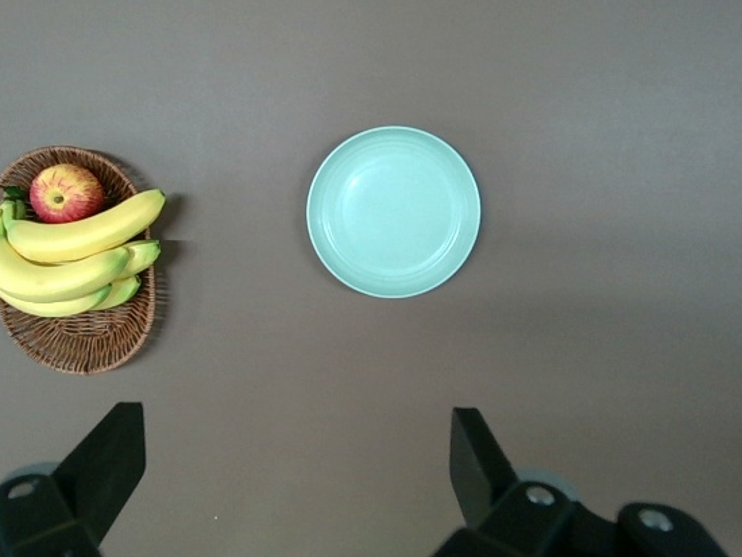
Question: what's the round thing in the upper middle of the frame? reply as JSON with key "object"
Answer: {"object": "plate"}

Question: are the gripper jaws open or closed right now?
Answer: The gripper jaws are open.

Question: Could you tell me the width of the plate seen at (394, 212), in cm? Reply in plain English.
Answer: Side to side, the width of the plate seen at (394, 212) is about 20.0cm.

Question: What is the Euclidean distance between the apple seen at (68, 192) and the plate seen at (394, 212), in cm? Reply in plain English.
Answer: The vector from the apple seen at (68, 192) to the plate seen at (394, 212) has a length of 37.1cm.

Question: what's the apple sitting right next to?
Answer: The apple is next to a bunch of bananas.

